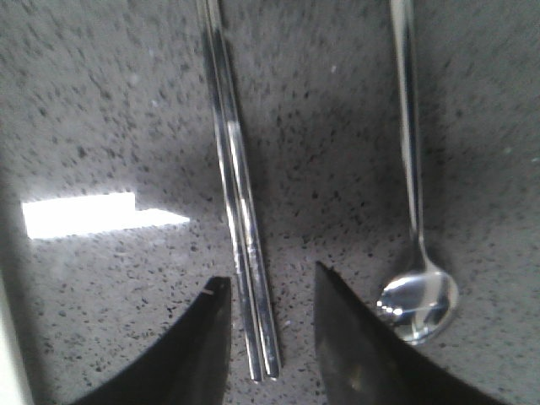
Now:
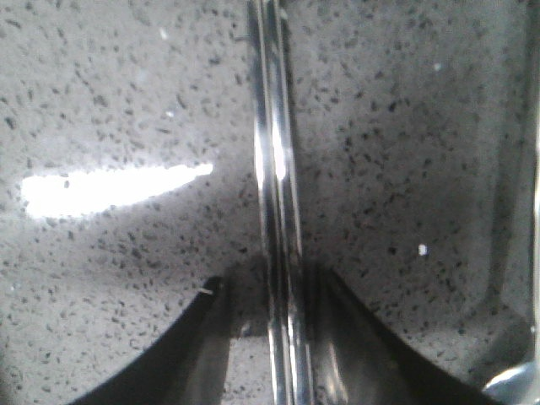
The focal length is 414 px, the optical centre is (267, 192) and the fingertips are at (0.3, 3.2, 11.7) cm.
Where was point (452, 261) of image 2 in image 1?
[358, 202]
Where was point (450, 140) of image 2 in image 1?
[347, 116]
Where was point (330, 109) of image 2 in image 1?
[264, 98]
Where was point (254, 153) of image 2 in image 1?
[214, 129]
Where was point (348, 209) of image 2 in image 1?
[282, 167]
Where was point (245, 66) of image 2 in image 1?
[205, 69]
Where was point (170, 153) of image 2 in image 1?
[155, 130]
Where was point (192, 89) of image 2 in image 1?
[170, 86]
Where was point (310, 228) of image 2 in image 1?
[256, 181]
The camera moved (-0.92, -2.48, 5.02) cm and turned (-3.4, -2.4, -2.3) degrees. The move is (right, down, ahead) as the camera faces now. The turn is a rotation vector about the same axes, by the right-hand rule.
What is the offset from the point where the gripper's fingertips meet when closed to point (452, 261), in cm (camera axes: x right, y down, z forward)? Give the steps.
In image 1: (358, 202)
Lens distortion: small
With the camera's turn undone = (358, 202) rotated by (3.4, 2.4, 2.3) degrees = (376, 181)
Disparity in y = 181 − 261 = -80 px
Pixels from centre = 181 − 192 = -11 px
Depth = (focal length × move down − pixels from centre × move ahead) ÷ disparity = (414 × (-2.48) − (-11) × 5.02) ÷ (-80) = (-1026.72 − (-55.22)) ÷ (-80) = -971.5 ÷ (-80) = 12.1 cm
Right of the camera = (x − centre x) × depth ÷ focal length = (452 − 267) × 12.1 ÷ 414 = 5.4 cm
Down from the camera = (y − centre y) × depth ÷ focal length = (261 − 192) × 12.1 ÷ 414 = 2.0 cm
Offset = (right, down, depth) − fingertips = (5.4, 2.0, 12.1) − (0.3, 3.2, 11.7) = (5.1, -1.2, 0.4) cm
Would the fingertips close on that exact spot? no
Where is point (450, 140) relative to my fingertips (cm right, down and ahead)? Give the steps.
In image 1: (347, 116)
Lens distortion: small
With the camera's turn undone = (347, 116) rotated by (3.4, 2.4, 2.3) degrees = (370, 93)
Disparity in x = 370 − 450 = -80 px
Pixels from centre = 370 − 267 = 103 px
Depth = (focal length × move right − pixels from centre × move ahead) ÷ disparity = (414 × (-0.92) − 103 × 5.02) ÷ (-80) = (-380.88 − 517.06) ÷ (-80) = -897.94 ÷ (-80) = 11.2 cm
Right of the camera = (x − centre x) × depth ÷ focal length = (450 − 267) × 11.2 ÷ 414 = 5.0 cm
Down from the camera = (y − centre y) × depth ÷ focal length = (140 − 192) × 11.2 ÷ 414 = -1.4 cm
Offset = (right, down, depth) − fingertips = (5.0, -1.4, 11.2) − (0.3, 3.2, 11.7) = (4.7, -4.6, -0.5) cm
Would the fingertips close on that exact spot? no
